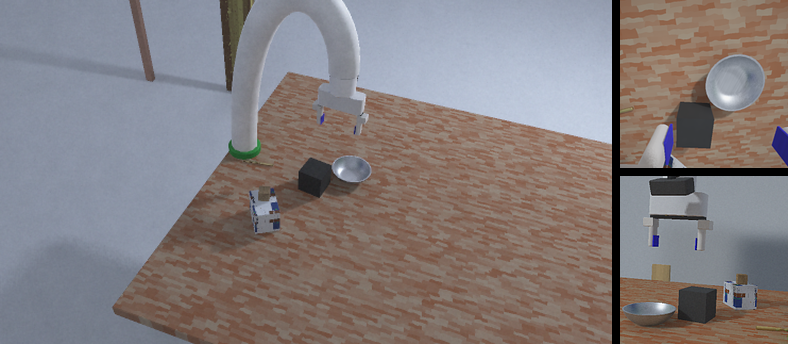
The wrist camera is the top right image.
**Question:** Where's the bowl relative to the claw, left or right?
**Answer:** Right

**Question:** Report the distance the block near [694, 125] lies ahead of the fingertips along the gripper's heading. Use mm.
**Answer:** Around 88 mm

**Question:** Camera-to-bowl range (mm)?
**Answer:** Around 244 mm

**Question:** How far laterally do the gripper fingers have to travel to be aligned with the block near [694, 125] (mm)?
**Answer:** 27 mm to the left

